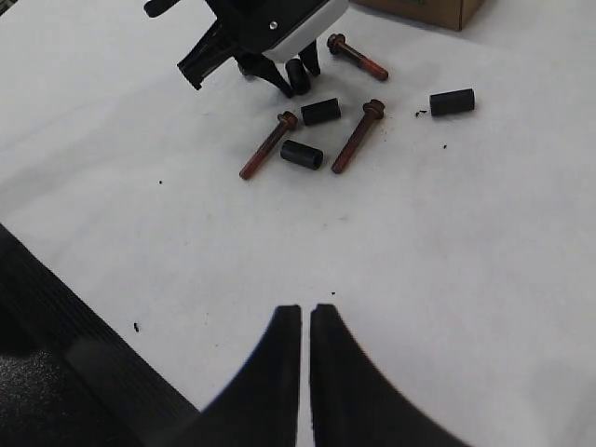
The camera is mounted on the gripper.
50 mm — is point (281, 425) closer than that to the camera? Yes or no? no
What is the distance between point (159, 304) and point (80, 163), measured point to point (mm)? roughly 197 mm
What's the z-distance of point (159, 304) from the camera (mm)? roughly 371 mm
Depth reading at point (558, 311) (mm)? roughly 296 mm
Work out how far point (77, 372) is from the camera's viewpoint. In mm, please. roughly 352 mm
